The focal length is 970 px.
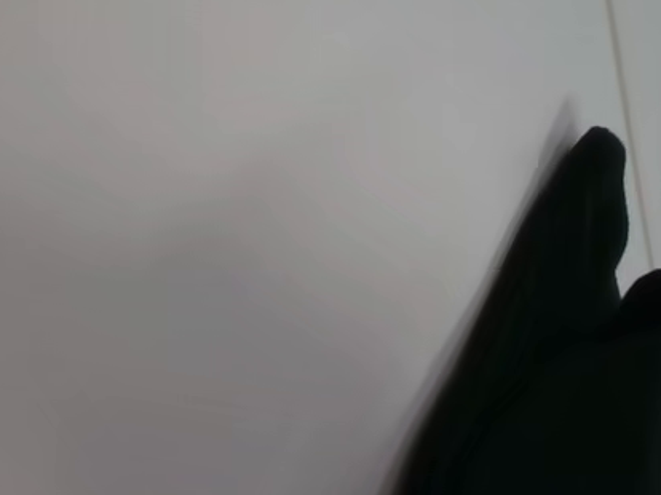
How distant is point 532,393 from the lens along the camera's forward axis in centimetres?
22.5

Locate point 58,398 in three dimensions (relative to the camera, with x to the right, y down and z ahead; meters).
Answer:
(-0.033, 0.018, 0.117)

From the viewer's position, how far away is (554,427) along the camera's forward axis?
8.68 inches

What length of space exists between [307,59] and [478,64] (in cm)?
7.4

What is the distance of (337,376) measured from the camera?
172mm

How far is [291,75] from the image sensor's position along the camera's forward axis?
161 mm

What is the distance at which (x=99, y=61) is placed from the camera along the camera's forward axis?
0.124 metres

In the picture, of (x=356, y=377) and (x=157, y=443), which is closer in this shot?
(x=157, y=443)

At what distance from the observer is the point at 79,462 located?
11.9cm

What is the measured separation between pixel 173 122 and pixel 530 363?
0.129 m

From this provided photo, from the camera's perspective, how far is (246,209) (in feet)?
0.489

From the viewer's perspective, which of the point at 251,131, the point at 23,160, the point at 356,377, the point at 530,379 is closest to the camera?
the point at 23,160

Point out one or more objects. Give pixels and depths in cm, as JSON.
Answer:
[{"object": "black cloth", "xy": [573, 451], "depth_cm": 22.0}]

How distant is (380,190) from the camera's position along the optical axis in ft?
0.610

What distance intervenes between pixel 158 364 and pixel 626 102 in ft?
0.792

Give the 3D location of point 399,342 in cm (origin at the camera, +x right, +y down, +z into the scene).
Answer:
(1.4, 1.9, 19.2)

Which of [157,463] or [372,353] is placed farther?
[372,353]

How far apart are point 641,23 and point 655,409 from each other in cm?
16.3
